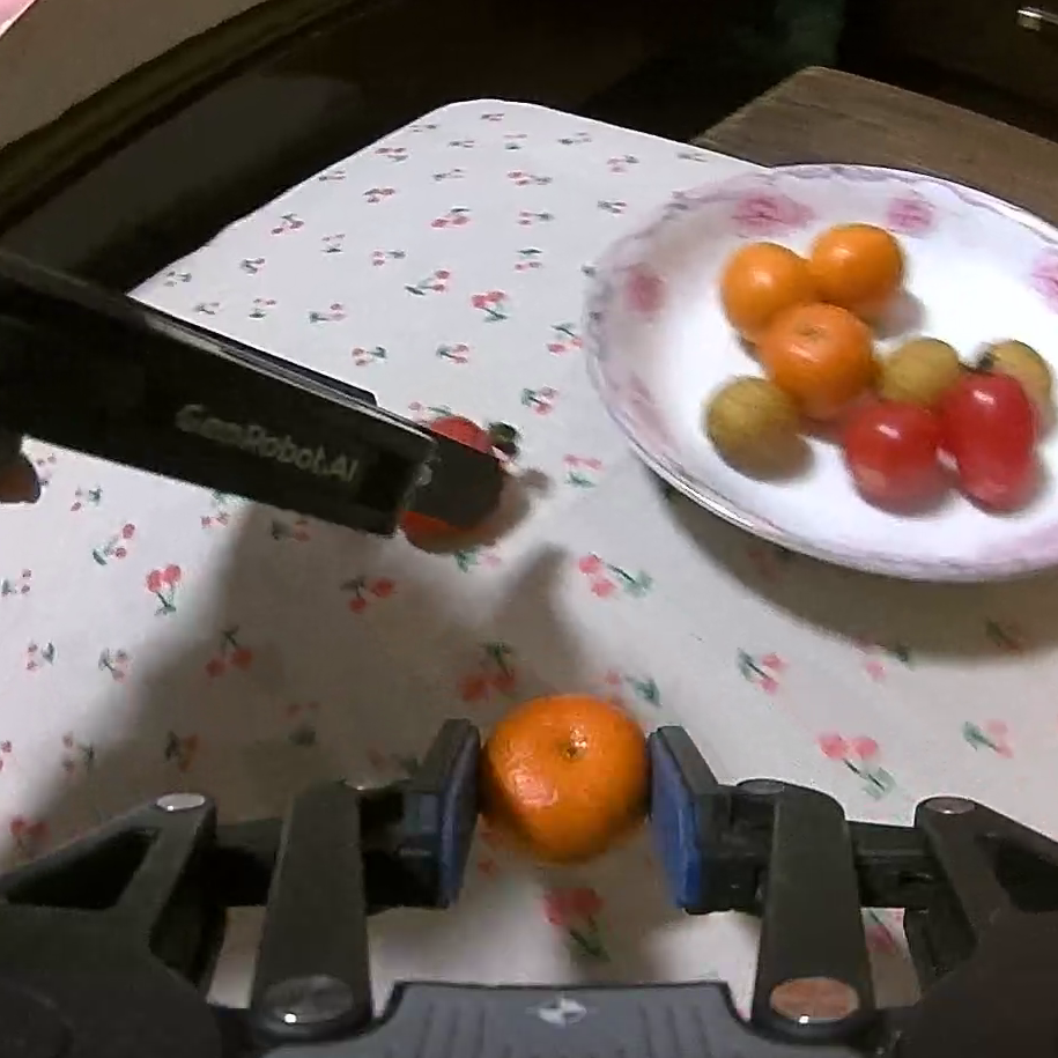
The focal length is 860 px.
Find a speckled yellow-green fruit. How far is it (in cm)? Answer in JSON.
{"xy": [754, 427], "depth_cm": 22.7}
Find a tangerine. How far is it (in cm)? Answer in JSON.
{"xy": [567, 761], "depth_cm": 13.5}
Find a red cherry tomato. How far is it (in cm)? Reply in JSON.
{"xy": [888, 443], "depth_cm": 21.5}
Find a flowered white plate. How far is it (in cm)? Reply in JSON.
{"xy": [985, 271], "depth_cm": 27.4}
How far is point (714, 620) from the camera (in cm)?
22.2
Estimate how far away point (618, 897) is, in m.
0.181
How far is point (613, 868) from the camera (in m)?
0.185
